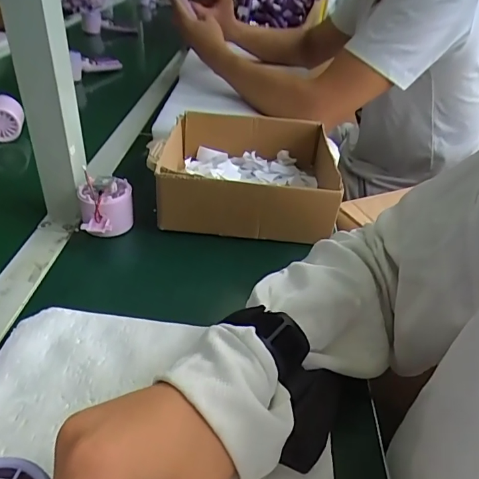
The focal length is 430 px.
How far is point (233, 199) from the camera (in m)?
0.522
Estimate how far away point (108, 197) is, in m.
0.445
